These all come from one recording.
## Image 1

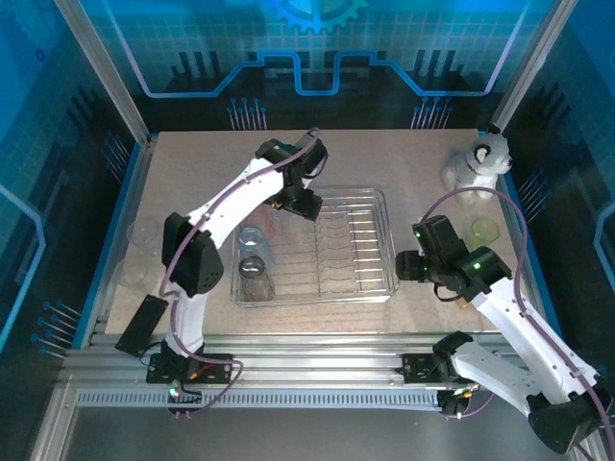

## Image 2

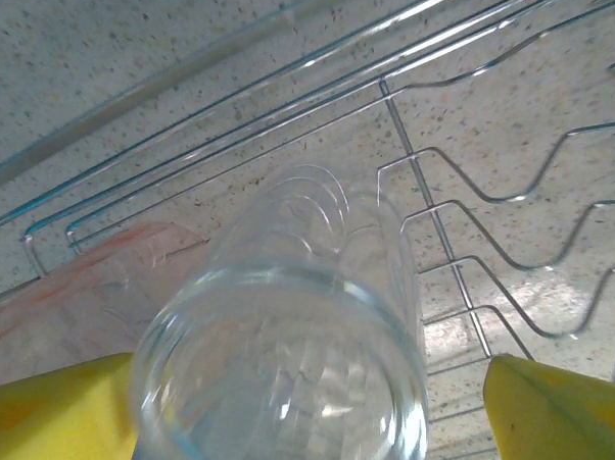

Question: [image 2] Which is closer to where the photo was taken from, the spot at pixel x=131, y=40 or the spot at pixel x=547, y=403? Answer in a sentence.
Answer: Of the spot at pixel x=131, y=40 and the spot at pixel x=547, y=403, the lower depth value goes to the spot at pixel x=547, y=403.

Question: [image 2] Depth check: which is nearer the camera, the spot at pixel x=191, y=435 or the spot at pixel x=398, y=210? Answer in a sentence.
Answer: From the camera's viewpoint, the closer of the spot at pixel x=191, y=435 and the spot at pixel x=398, y=210 is the spot at pixel x=191, y=435.

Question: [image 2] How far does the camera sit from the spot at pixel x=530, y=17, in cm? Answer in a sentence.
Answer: The distance from the camera to the spot at pixel x=530, y=17 is 20.3 centimeters.

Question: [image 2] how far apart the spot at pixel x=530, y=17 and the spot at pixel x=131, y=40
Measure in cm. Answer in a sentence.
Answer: A string stretched from the spot at pixel x=530, y=17 to the spot at pixel x=131, y=40 would measure 21.5 centimeters.

